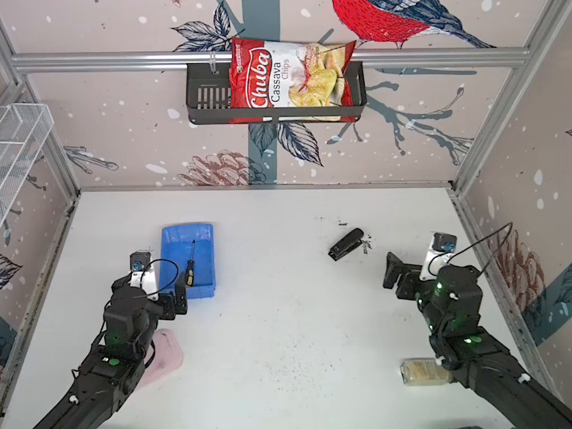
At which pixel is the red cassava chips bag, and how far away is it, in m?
(263, 73), 0.890 m
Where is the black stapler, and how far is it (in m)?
(352, 241), 1.060 m
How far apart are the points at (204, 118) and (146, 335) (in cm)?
50.6
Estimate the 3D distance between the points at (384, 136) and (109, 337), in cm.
90.2
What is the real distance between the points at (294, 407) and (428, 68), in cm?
85.2
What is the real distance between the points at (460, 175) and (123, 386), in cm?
111.3
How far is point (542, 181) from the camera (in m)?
0.924
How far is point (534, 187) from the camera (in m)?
0.941
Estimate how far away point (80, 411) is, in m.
0.526
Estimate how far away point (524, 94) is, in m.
0.996
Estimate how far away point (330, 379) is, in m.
0.873
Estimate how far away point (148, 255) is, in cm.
72.6
